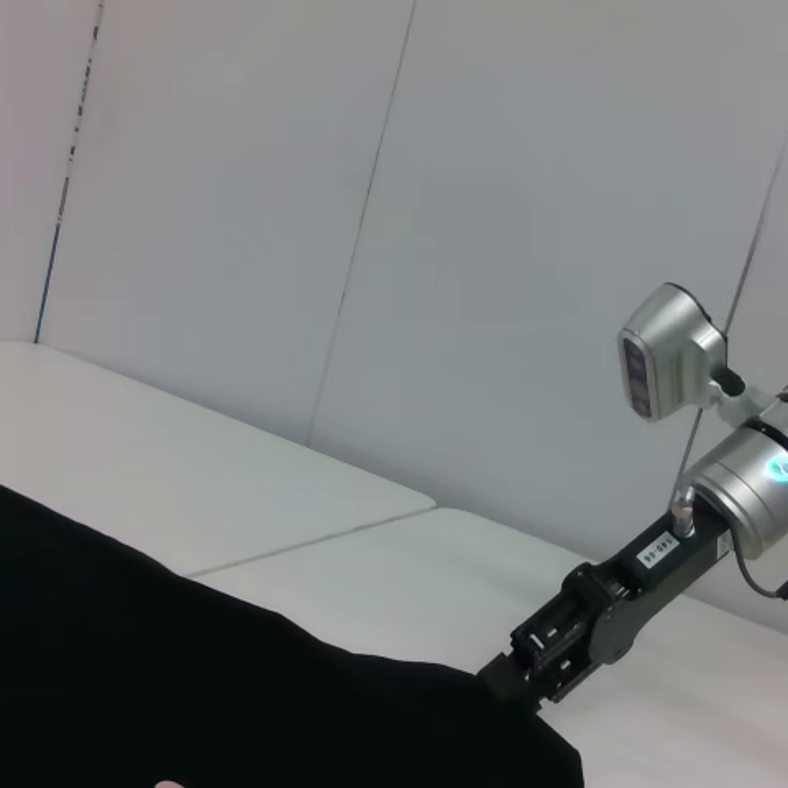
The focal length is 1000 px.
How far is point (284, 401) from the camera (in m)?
1.004
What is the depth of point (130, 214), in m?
1.066
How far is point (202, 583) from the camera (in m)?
0.605
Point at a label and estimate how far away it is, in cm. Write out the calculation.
Position in the image: (664, 545)
Edges: (642, 563), (672, 536)
Apparent span = √((672 − 642)² + (563 − 536)²) = 40 px
True span ≈ 2.2 cm
Depth = focal length × true span / apparent span = 1000 × 2.2 / 40 = 55.0 cm
